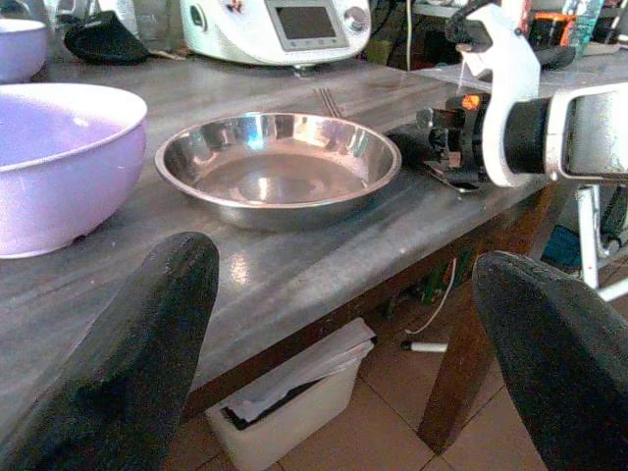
how far away is the point at <510, 180> from the camera in this shot
Measure in meters. Leave out the unit.

0.256

Range to the point at <122, 124>? Measure in meters. Leave out the unit.

0.249

Please compute the straight-line distance between the point at <439, 387> and the point at <190, 265>. Measure in meters. Leave out the unit.

0.751

